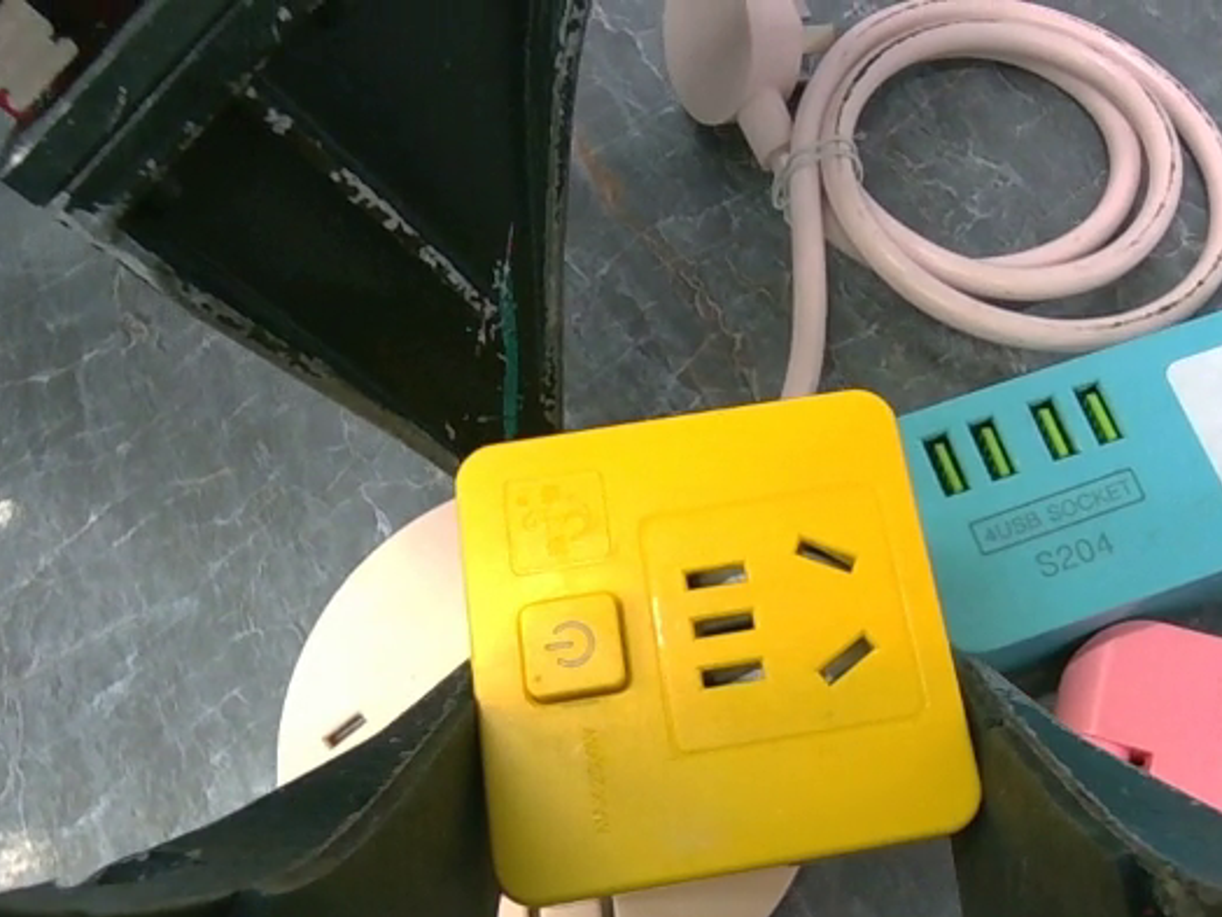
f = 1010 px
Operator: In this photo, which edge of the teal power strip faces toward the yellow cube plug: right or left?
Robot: left
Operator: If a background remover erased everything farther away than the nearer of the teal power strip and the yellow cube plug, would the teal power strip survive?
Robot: no
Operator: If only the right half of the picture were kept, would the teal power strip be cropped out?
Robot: no
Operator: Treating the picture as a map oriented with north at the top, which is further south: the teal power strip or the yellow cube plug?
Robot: the yellow cube plug
